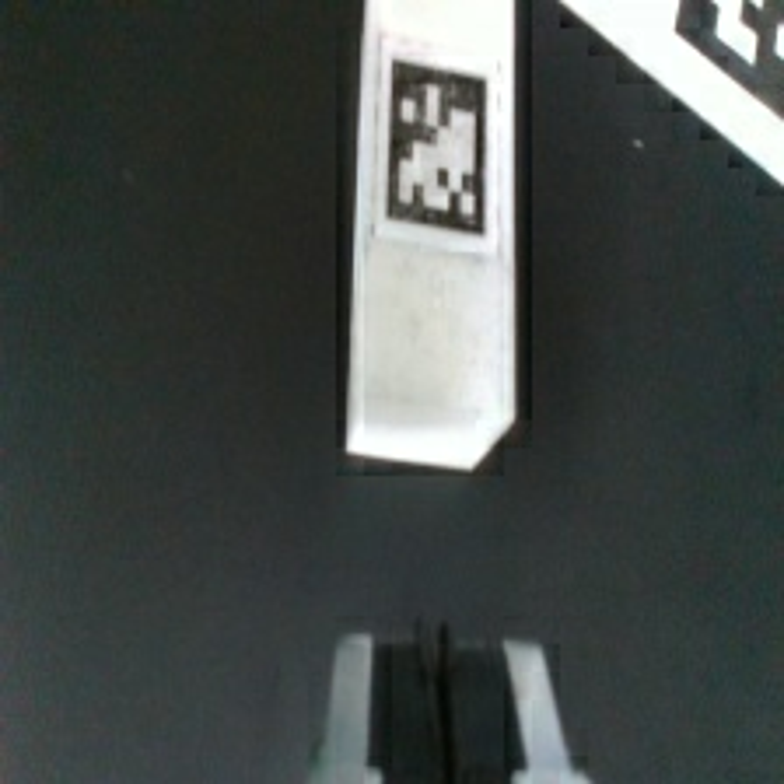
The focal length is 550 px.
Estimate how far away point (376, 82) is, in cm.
11.1
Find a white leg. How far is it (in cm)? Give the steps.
Position in the image: (439, 281)
Edge pixels: (356, 230), (514, 235)
Span in the image = sqrt((514 - 356)^2 + (235 - 230)^2) = 158 px
Real span ≈ 3.1 cm
Depth = focal length * real span / span in the image = 550 * 3.1 / 158 = 10.8 cm
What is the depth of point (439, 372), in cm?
10.4
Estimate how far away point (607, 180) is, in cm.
14.9
